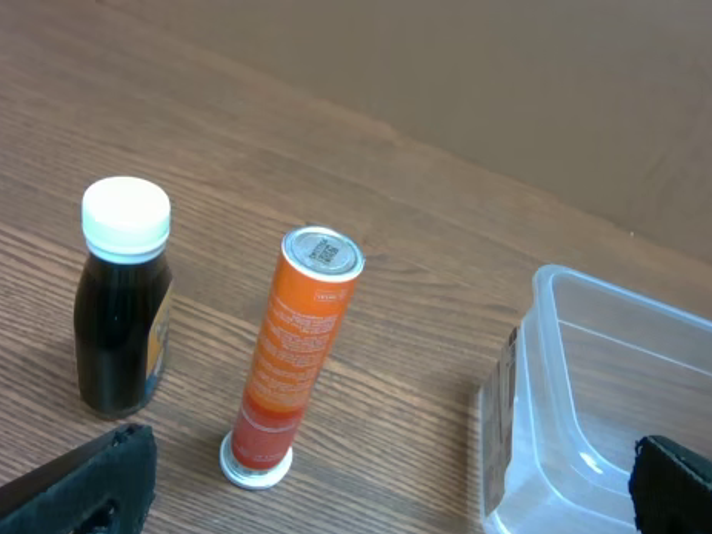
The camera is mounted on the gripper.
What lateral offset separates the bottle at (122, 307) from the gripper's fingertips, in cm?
left: 10.4 centimeters

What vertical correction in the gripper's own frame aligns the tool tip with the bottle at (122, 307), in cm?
down: 2.2 centimeters

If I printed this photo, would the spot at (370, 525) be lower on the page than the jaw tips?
yes

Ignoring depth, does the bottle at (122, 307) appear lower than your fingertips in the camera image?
no

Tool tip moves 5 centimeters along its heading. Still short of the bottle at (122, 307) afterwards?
yes

